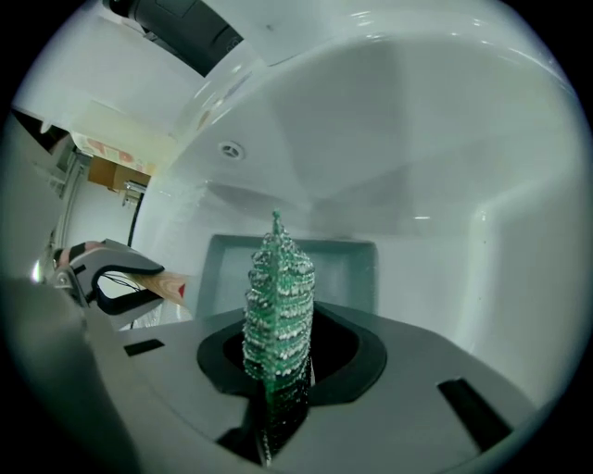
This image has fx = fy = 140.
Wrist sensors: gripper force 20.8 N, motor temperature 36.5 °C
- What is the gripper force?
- 20.8 N
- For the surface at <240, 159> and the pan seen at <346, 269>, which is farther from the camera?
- the pan seen at <346, 269>
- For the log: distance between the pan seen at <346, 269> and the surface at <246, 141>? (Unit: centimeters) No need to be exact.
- 17 cm
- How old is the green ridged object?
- The photo can't tell me how old it is.
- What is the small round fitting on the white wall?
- A drain or overflow fitting
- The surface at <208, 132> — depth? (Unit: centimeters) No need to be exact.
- 10 cm
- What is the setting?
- Inside a glossy white basin
